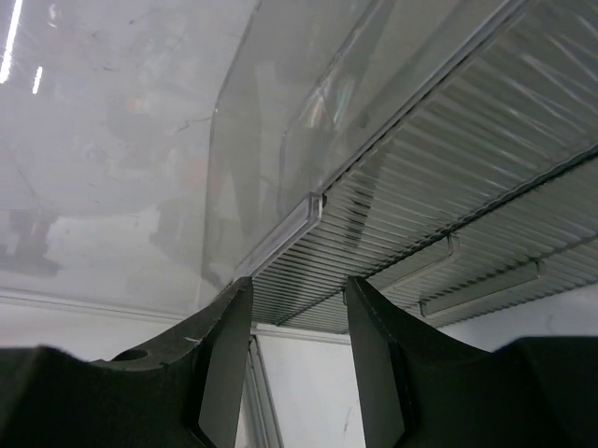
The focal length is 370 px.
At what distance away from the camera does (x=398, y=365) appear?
0.222 ft

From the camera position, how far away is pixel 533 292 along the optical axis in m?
0.188

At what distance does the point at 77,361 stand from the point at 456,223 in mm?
118

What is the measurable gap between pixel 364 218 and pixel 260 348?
1.600ft

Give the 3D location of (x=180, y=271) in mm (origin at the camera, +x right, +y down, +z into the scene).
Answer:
(-199, 72, 594)

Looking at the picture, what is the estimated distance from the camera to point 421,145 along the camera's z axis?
0.095 m

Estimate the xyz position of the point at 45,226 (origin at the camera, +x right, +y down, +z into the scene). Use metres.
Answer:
(-0.354, 0.000, 0.498)

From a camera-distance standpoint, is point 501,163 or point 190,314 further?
point 190,314

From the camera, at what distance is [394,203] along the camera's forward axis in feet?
0.385

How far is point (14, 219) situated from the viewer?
482 millimetres

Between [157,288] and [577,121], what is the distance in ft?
2.045

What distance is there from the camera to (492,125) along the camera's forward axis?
0.086 m

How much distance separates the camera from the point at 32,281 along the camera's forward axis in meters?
0.549

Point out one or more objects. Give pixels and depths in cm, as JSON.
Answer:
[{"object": "ribbed tray", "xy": [448, 159], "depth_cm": 9.9}]

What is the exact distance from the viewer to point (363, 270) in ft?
0.515

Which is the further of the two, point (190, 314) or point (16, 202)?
point (190, 314)

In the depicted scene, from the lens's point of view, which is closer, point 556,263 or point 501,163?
point 501,163

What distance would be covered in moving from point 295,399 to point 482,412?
1.379 ft
